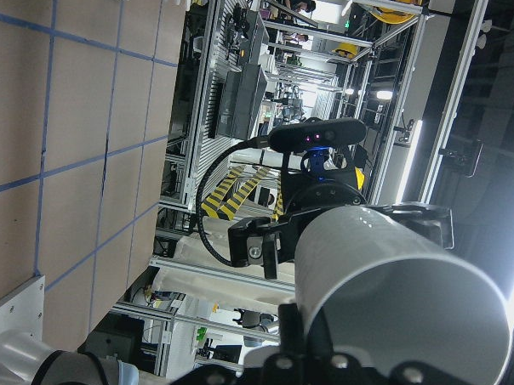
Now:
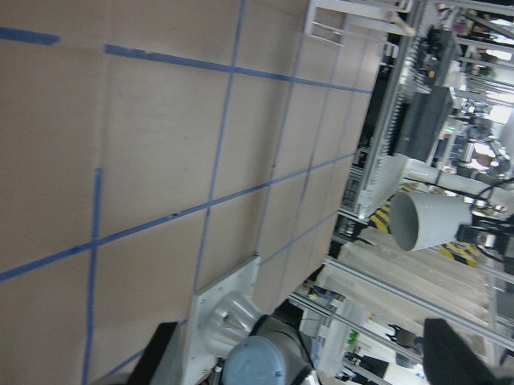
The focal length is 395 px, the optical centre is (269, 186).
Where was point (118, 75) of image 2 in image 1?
out of view
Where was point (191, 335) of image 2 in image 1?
out of view
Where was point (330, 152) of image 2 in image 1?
[134, 134]
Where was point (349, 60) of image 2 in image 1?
[140, 21]
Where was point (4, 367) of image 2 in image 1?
out of view
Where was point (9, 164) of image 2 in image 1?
out of view
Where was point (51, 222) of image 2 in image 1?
out of view
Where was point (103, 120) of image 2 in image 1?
out of view
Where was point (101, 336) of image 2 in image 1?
out of view
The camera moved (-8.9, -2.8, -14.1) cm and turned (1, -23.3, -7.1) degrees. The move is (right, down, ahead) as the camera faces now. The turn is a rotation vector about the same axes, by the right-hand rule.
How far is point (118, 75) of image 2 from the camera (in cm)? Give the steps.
Same point in image 1: out of view, so can't triangulate
Depth by eye: about 44.6 cm
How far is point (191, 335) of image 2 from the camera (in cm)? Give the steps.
Same point in image 1: out of view, so can't triangulate
Depth by eye: about 81.3 cm
